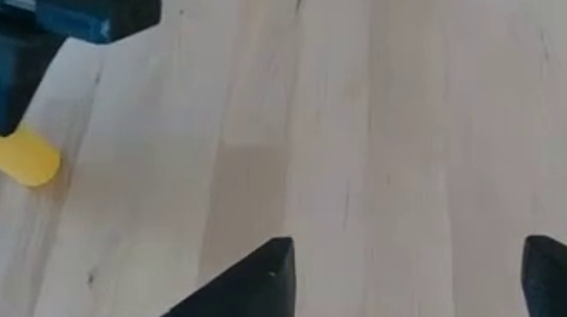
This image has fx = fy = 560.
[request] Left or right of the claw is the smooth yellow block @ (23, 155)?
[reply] left
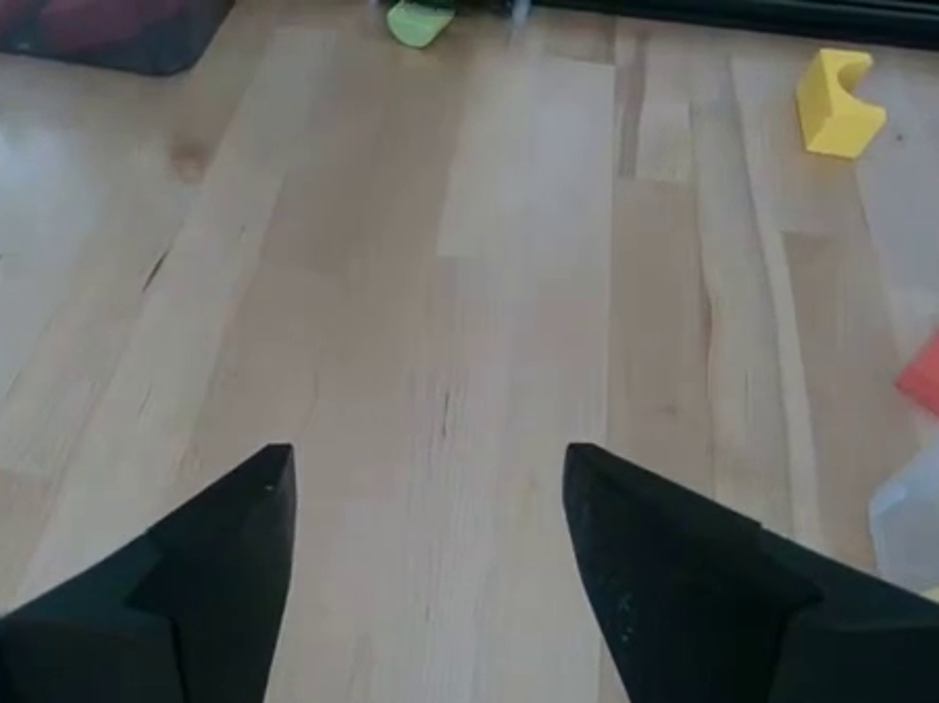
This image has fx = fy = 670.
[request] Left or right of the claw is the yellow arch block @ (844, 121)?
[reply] right
